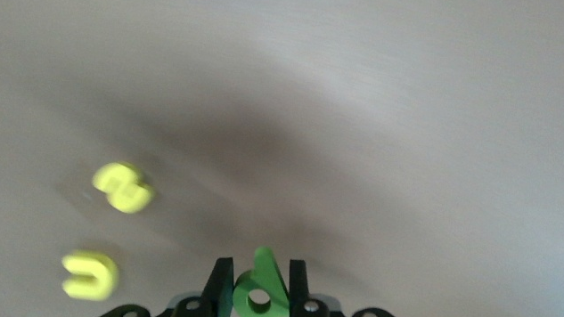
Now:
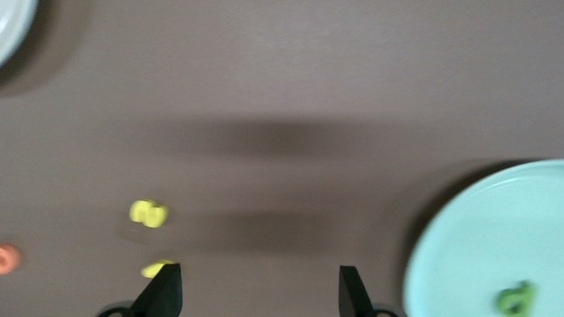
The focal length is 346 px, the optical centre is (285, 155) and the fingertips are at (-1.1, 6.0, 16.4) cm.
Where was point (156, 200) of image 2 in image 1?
[142, 176]
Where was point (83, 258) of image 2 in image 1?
out of view
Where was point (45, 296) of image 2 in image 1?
out of view
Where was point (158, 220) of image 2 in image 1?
[133, 205]
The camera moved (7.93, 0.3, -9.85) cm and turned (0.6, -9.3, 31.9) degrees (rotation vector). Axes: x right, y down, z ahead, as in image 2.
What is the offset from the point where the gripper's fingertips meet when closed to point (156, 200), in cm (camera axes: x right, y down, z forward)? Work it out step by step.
Same point in image 1: (142, 176)
Lens distortion: small
Corrected for the turn = (142, 176) rotated by (-0.6, 9.3, -31.9) degrees = (233, 233)
Disparity in x = 233 - 156 = 77 px
Pixels from centre = 233 - 285 = -52 px
Depth = (focal length * move right - pixels from centre * move ahead) / disparity = (346 * 7.93 - (-52) * (-9.85)) / 77 = (2743.78 - 512.2) / 77 = 2231.58 / 77 = 29.0 cm
Right of the camera = (x - centre x) * depth / focal length = (156 - 285) * 29.0 / 346 = -10.8 cm
Down from the camera = (y - centre y) * depth / focal length = (200 - 155) * 29.0 / 346 = 3.8 cm
From the fingertips = (right, down, depth) - fingertips = (-10.8, 3.8, 29.0) - (-1.1, 6.0, 16.4) = (-9.7, -2.2, 12.6) cm
Between the fingers? no
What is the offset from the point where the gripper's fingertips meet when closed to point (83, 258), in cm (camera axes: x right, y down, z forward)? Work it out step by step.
Same point in image 1: out of view, so can't triangulate
Depth by eye ≈ 29.7 cm
Right of the camera ≈ -17.6 cm
Down from the camera ≈ 9.0 cm
From the fingertips = (right, down, depth) - fingertips = (-17.6, 9.0, 29.7) - (-1.1, 6.0, 16.4) = (-16.5, 3.0, 13.3) cm
Between the fingers? no
